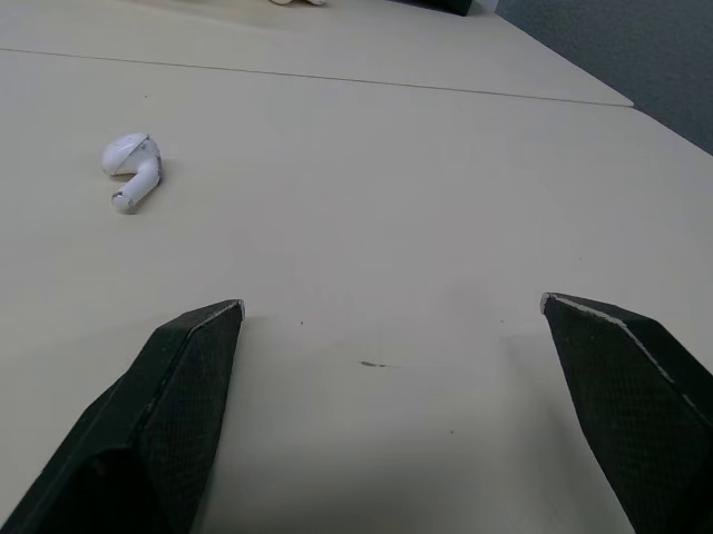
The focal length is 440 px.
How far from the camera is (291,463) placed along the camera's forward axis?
85 mm

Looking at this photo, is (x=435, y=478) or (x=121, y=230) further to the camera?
(x=121, y=230)

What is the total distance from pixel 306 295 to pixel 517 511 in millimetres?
69

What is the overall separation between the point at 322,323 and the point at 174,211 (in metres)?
0.06

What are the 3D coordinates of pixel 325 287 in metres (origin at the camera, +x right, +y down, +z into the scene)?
(-0.009, 0.005, 0.120)

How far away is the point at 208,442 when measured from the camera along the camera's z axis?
81 millimetres

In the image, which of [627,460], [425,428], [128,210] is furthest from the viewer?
[128,210]

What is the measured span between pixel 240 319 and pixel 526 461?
0.07m

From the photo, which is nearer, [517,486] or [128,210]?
[517,486]

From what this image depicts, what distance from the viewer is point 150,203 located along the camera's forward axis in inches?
5.30

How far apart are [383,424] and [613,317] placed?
0.165ft

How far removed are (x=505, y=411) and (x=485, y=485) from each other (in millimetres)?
18

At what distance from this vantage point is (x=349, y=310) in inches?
4.56

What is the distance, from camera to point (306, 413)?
0.09m

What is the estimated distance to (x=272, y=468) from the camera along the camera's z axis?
0.08m

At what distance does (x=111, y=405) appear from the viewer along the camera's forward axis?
0.197 ft

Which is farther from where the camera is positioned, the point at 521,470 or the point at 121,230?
the point at 121,230

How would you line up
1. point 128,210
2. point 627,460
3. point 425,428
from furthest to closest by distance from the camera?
point 128,210 → point 425,428 → point 627,460

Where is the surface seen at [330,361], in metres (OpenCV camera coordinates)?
(-0.007, 0.022, 0.104)

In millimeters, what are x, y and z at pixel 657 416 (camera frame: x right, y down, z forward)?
(45, 22, 65)

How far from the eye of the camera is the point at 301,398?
0.10 metres

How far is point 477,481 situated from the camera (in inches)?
3.46

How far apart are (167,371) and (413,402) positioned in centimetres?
5.6
